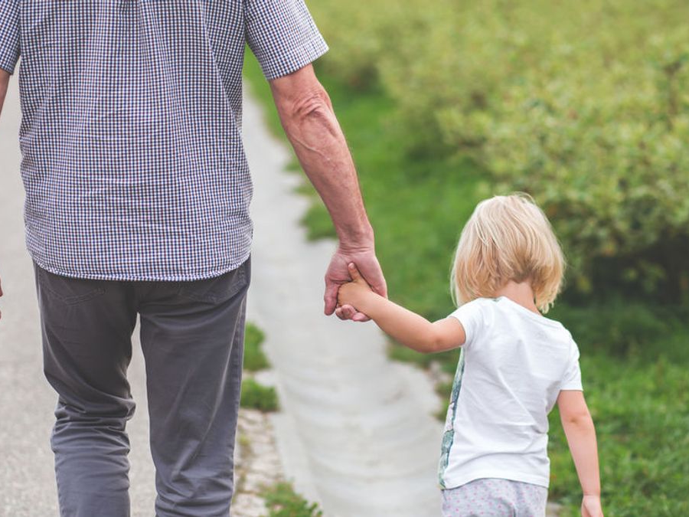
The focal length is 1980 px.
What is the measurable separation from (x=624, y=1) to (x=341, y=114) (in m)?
6.47

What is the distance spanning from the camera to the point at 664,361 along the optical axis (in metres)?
9.83

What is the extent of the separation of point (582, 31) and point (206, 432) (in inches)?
525

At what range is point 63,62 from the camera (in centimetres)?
457

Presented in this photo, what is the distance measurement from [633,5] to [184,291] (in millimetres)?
13873

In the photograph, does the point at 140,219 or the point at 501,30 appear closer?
the point at 140,219

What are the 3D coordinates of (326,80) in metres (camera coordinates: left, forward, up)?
(0.27, 29.53, 2.65)

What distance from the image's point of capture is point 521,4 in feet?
70.8

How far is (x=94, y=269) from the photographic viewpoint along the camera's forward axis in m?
4.70

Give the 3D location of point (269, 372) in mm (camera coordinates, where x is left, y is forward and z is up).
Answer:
(379, 9949, -574)

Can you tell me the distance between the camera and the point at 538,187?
36.8 ft

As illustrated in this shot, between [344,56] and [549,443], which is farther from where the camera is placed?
[344,56]

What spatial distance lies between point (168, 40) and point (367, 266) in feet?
2.83

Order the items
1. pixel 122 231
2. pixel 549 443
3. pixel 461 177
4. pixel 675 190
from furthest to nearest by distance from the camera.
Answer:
pixel 461 177
pixel 675 190
pixel 549 443
pixel 122 231

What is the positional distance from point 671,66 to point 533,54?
545cm

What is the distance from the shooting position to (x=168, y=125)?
182 inches

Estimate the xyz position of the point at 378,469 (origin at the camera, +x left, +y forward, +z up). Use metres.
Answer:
(-0.15, 8.56, -0.91)

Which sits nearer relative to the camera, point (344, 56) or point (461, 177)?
point (461, 177)

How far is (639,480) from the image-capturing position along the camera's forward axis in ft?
24.6

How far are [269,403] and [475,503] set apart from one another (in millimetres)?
4417

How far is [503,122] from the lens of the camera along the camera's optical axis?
12.7m

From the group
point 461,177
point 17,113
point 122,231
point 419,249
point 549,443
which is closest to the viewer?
point 122,231

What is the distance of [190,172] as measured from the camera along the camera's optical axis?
469 cm
